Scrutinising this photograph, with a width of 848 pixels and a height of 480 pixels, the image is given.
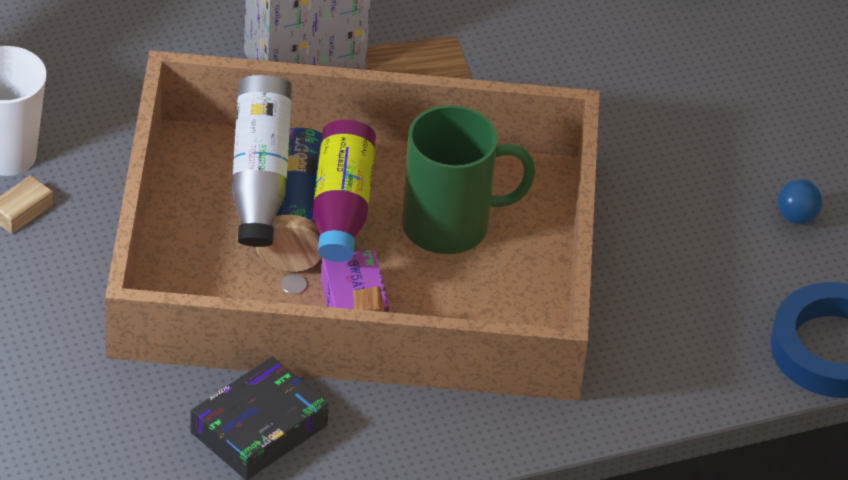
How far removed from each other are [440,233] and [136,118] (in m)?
0.31

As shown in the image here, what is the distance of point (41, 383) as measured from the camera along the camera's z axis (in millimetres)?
2886

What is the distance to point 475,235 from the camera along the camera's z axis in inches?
118.48

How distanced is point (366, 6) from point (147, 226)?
290 mm

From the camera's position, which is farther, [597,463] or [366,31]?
[366,31]

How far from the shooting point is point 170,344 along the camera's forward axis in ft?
9.49

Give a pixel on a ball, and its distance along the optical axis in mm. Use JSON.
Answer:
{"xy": [799, 201], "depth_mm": 3039}

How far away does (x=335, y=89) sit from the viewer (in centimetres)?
306.5

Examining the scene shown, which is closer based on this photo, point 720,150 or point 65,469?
point 65,469

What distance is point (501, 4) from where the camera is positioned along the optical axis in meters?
3.24

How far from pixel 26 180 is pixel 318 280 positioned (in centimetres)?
27.3

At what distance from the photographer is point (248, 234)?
291.9 centimetres

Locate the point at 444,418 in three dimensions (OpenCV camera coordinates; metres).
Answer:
(0.017, 0.149, 2.886)

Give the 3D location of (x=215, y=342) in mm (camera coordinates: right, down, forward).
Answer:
(-174, 86, 2886)

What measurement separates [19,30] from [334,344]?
1.667ft

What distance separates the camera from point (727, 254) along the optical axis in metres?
3.04

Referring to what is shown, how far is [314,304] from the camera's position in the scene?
2962 mm
